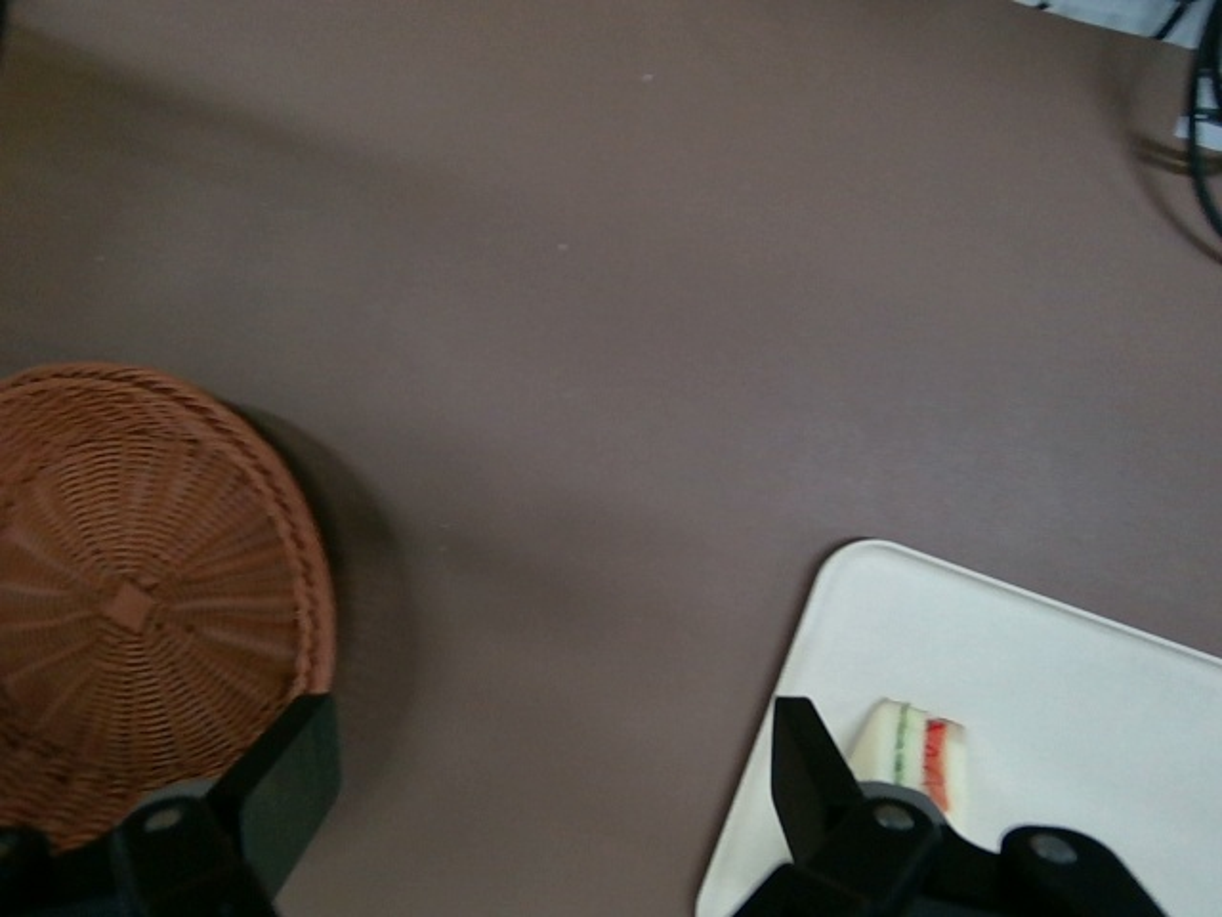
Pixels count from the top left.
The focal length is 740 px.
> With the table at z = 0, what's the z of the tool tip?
281 millimeters
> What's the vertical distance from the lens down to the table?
442 millimeters
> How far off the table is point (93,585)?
21 millimeters
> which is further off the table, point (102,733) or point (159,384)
point (159,384)
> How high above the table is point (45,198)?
0 millimeters
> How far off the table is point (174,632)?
21 millimeters
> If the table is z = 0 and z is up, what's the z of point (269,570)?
18 millimeters
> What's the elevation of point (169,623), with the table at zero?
21 millimeters
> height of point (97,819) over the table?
34 millimeters
